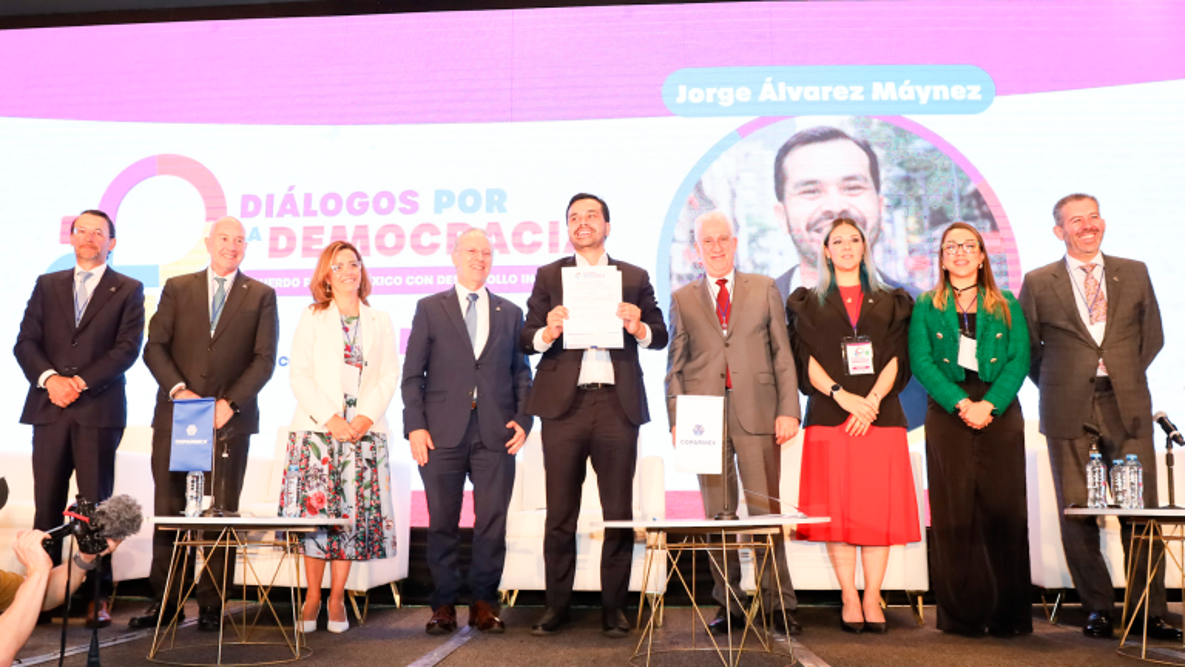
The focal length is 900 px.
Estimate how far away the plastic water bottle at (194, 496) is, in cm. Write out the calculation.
Endpoints: (195, 470), (193, 516)
Actual size ≈ 16.6 cm
Apparent size = √((195 − 193)² + (516 − 470)²) = 46 px
Depth = focal length × actual size / apparent size = 900 × 16.6 / 46 = 324.8 cm
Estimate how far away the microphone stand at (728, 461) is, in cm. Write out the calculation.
Endpoints: (728, 386), (727, 520)
Actual size ≈ 40.5 cm
Apparent size = √((728 − 727)² + (520 − 386)²) = 134 px
Depth = focal length × actual size / apparent size = 900 × 40.5 / 134 = 272.0 cm
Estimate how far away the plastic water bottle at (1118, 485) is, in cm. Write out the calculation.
Endpoints: (1116, 459), (1117, 507)
Actual size ≈ 17.8 cm
Apparent size = √((1117 − 1116)² + (507 − 459)²) = 48 px
Depth = focal length × actual size / apparent size = 900 × 17.8 / 48 = 333.8 cm
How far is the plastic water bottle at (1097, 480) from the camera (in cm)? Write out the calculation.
Endpoints: (1094, 444), (1095, 508)
Actual size ≈ 24.1 cm
Apparent size = √((1095 − 1094)² + (508 − 444)²) = 64 px
Depth = focal length × actual size / apparent size = 900 × 24.1 / 64 = 338.9 cm
